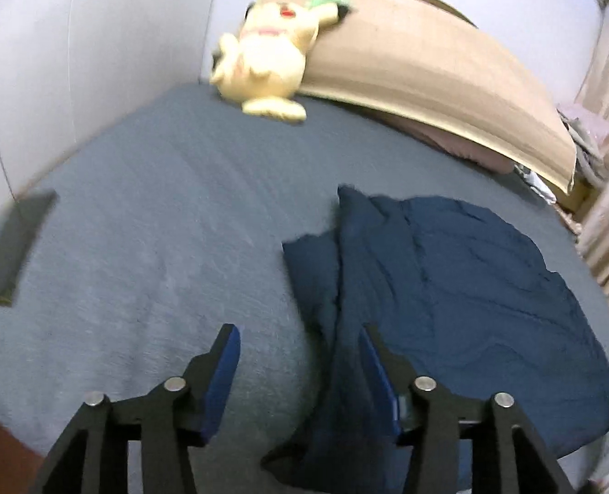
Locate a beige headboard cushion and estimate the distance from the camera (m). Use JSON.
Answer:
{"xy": [434, 64], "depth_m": 0.568}

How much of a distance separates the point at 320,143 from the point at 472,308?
0.39m

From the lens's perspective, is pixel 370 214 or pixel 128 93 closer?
pixel 370 214

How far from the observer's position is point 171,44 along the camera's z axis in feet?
3.78

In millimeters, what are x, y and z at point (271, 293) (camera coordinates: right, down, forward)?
(-27, 38, 226)

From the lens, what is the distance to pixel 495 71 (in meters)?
0.53

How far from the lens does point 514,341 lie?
0.19m

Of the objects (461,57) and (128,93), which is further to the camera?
(128,93)

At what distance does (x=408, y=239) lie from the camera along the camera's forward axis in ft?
0.89

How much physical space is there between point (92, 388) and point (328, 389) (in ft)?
0.52

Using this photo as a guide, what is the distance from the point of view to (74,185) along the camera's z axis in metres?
0.26

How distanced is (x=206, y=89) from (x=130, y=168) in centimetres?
42.0

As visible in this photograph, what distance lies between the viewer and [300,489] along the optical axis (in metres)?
0.12

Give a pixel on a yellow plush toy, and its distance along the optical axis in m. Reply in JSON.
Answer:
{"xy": [265, 59], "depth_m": 0.465}

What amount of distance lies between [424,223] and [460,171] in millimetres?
469

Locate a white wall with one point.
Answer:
(68, 59)

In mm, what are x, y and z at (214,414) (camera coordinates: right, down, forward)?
(-27, 51, 70)

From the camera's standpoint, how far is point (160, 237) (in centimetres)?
23.8

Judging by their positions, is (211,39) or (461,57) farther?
(211,39)

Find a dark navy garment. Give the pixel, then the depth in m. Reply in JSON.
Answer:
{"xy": [457, 301], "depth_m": 0.214}

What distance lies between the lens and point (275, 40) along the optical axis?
0.47 metres

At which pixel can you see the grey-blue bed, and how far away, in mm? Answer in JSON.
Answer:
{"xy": [137, 242], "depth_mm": 226}
